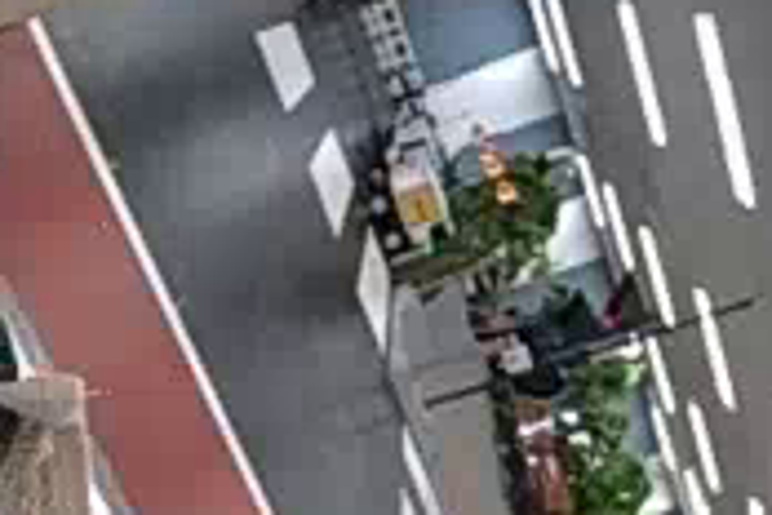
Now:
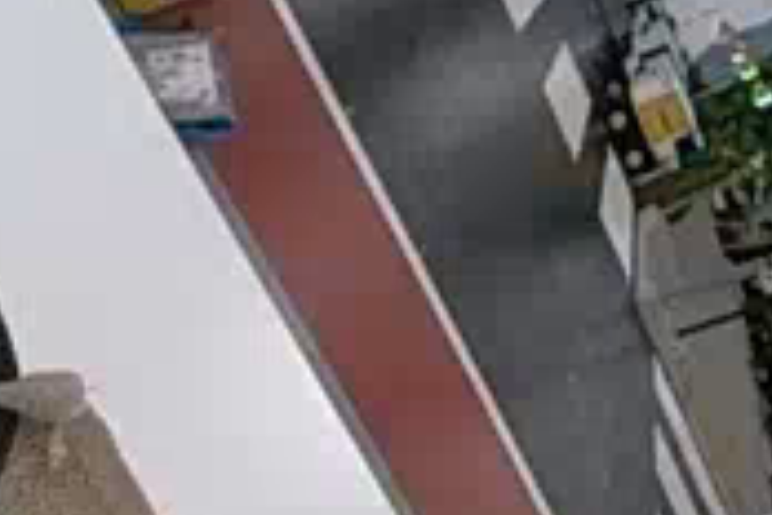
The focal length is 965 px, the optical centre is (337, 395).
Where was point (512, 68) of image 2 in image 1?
[280, 145]
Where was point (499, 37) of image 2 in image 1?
[267, 115]
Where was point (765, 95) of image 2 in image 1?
[508, 192]
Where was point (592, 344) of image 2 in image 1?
[346, 412]
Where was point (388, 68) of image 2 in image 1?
[157, 131]
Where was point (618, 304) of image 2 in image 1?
[373, 374]
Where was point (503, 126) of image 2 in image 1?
[271, 198]
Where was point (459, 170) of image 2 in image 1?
[222, 235]
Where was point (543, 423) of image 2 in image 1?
[294, 482]
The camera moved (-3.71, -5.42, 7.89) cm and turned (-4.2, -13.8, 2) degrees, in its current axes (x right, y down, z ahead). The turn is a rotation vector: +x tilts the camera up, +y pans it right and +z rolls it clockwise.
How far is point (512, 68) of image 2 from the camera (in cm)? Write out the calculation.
Same point in image 1: (280, 145)
Lens distortion: small
Corrected for the turn = (280, 145) rotated by (4.2, 13.8, -2) degrees = (505, 62)
Parallax in x = 505 − 512 = -7 px, too small to triangulate
Depth ≈ 558.2 cm
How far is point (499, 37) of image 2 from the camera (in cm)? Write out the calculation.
Same point in image 1: (267, 115)
Lens distortion: small
Corrected for the turn = (267, 115) rotated by (4.2, 13.8, -2) degrees = (491, 31)
Parallax in x = 491 − 499 = -8 px, too small to triangulate
Depth ≈ 557.0 cm
